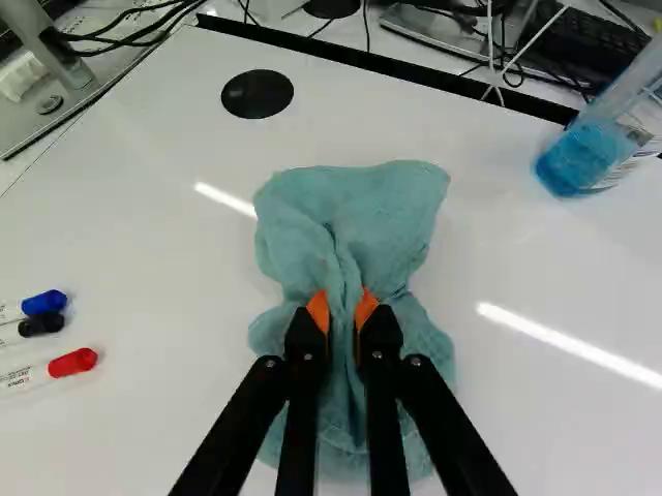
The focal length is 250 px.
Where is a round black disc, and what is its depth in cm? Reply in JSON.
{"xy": [257, 93], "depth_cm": 30.6}
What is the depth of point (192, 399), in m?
0.184
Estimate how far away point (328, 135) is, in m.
0.282
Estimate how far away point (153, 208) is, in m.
0.247
